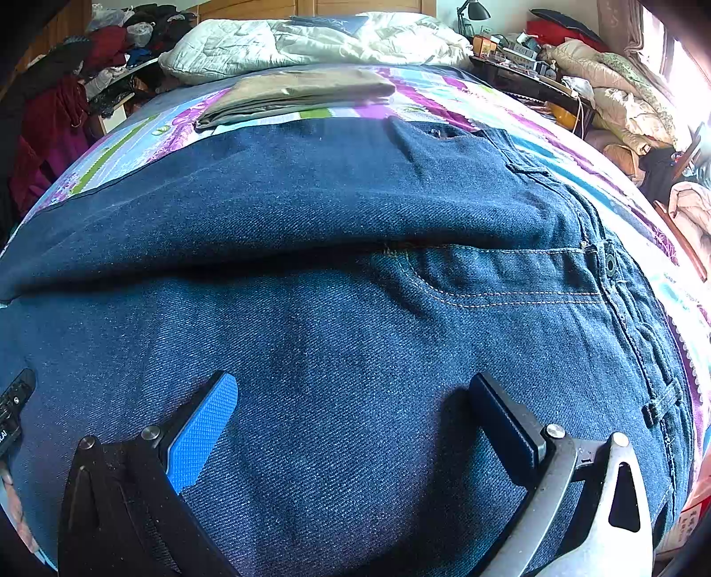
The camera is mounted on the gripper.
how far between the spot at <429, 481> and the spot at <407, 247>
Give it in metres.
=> Approx. 0.106 metres
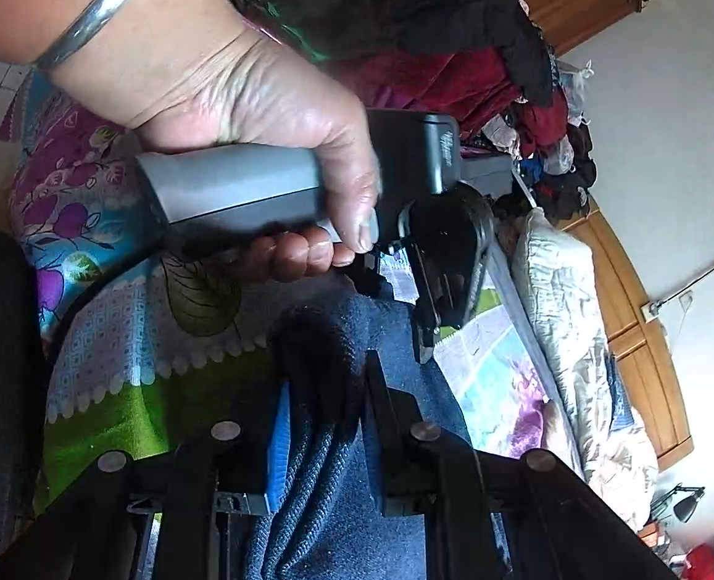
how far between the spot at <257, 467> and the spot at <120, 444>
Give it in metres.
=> Approx. 0.055 metres
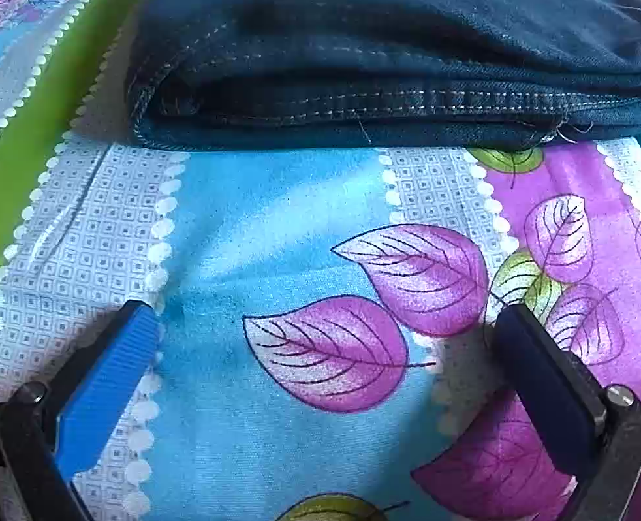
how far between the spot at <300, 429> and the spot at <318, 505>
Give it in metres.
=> Approx. 0.020 metres
